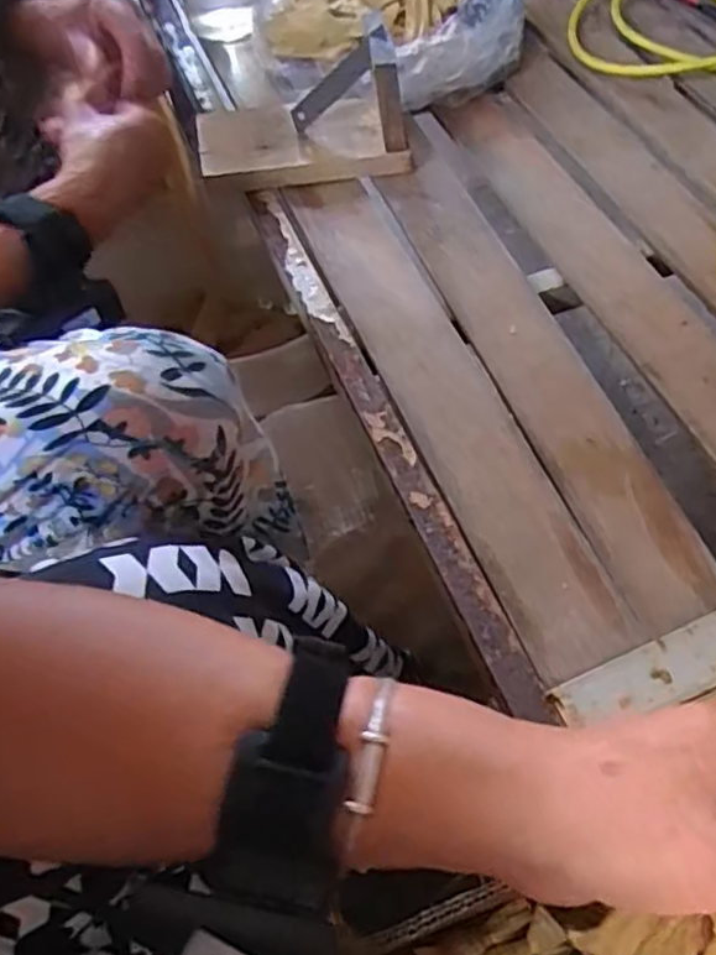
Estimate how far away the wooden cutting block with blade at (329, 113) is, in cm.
60.3
